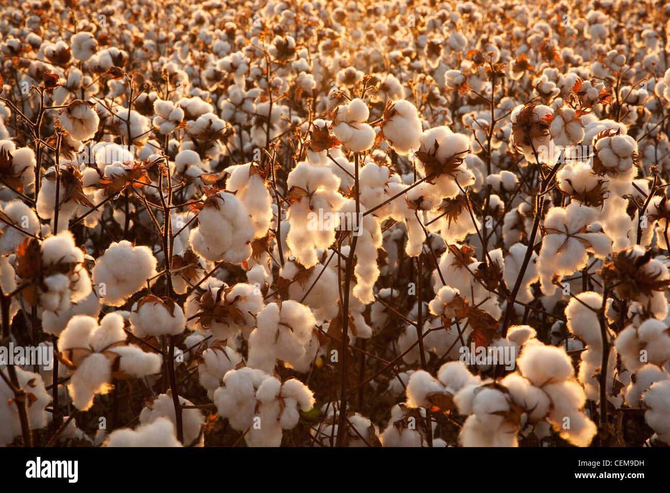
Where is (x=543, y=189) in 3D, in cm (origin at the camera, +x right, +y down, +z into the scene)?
(91, -25, 239)

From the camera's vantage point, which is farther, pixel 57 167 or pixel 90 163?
pixel 90 163

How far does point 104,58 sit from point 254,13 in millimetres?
8511

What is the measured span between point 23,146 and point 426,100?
428cm

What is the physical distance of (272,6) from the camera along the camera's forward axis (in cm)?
1030

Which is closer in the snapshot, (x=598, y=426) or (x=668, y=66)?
(x=598, y=426)

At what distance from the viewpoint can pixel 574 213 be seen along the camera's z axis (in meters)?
2.11

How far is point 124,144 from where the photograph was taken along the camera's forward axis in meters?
3.96

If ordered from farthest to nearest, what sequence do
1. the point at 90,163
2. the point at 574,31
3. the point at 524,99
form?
the point at 574,31, the point at 524,99, the point at 90,163

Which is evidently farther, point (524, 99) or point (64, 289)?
point (524, 99)

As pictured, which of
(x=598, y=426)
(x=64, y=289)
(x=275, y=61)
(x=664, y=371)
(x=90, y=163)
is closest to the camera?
(x=64, y=289)

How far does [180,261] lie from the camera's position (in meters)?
2.55

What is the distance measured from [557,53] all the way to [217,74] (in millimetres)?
4005

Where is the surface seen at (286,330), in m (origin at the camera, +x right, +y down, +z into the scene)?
(-0.19, 0.32, 2.11)

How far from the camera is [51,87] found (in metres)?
2.46

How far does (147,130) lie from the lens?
12.9 ft

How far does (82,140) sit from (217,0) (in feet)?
29.8

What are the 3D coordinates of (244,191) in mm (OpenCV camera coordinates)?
(-341, -207, 2062)

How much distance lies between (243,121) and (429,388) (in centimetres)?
419

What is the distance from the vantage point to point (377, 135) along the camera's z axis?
2406 millimetres

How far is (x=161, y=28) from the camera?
12406mm

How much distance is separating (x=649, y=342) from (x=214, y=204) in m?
1.43

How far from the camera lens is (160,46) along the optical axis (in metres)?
11.0
